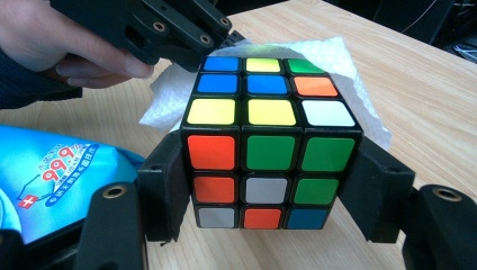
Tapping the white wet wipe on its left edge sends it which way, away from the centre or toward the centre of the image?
away from the centre
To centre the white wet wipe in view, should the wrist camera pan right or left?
right
